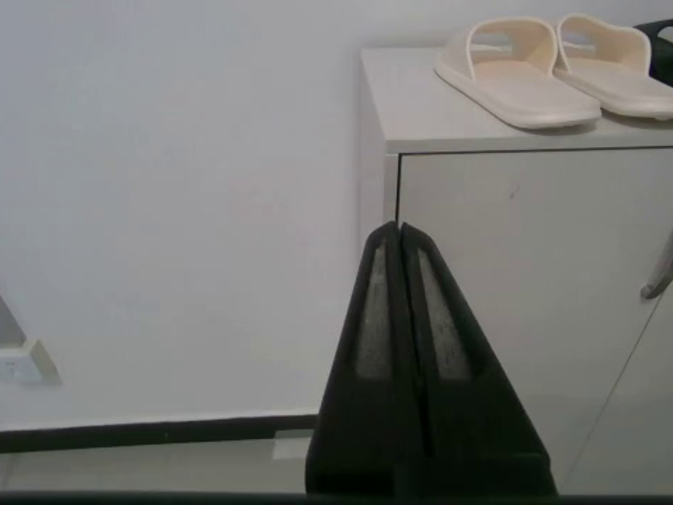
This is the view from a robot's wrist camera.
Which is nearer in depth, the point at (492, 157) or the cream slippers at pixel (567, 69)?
the point at (492, 157)
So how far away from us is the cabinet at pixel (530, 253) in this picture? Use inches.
about 15.3 in
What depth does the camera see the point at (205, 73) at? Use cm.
about 59.4 cm
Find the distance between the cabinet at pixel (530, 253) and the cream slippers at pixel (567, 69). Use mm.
about 172 mm
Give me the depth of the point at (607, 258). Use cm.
about 39.9 cm
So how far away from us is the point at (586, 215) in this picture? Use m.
about 0.369 m
